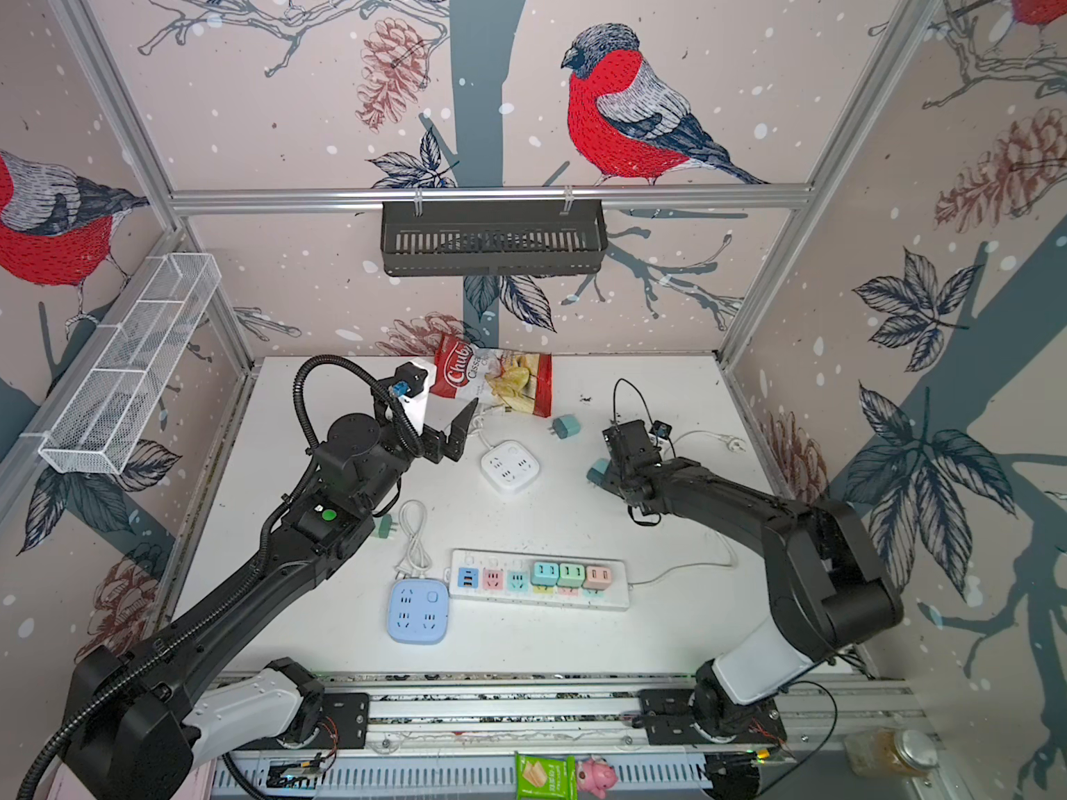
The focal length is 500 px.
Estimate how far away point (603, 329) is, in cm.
122.4
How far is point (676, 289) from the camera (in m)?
1.136
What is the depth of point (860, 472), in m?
0.841
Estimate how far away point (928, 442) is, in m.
0.706
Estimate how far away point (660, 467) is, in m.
0.706
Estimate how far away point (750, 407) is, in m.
1.187
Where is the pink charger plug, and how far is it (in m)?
(598, 577), 0.818 m
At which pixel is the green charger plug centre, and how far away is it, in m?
(571, 576), 0.819 m
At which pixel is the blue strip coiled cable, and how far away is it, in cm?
(418, 558), 90.3 cm
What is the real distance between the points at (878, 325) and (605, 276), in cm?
49.4
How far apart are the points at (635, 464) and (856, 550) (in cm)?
29.9
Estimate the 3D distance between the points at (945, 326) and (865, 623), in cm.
46.0
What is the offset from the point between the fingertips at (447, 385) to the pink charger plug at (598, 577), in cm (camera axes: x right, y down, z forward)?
24.3, 30.7, 10.6
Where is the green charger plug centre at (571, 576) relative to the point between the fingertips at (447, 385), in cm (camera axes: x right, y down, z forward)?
19.9, 30.5, 10.7
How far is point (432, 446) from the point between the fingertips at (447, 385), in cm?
10.7
